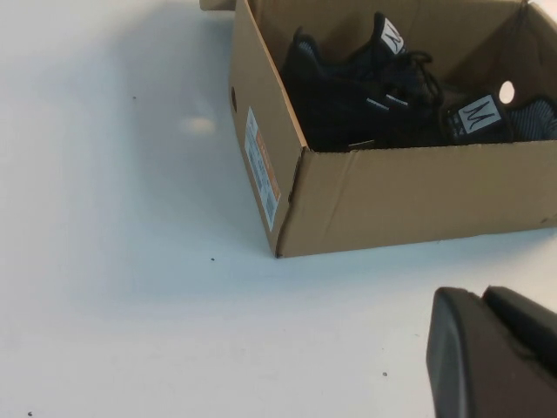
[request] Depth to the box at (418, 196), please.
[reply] 41.9 centimetres
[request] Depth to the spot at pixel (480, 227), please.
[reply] 48.8 centimetres
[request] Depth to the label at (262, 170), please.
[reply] 45.1 centimetres
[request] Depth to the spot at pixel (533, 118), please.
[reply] 53.3 centimetres
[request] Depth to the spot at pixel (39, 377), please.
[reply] 35.7 centimetres
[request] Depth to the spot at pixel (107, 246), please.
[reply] 43.3 centimetres
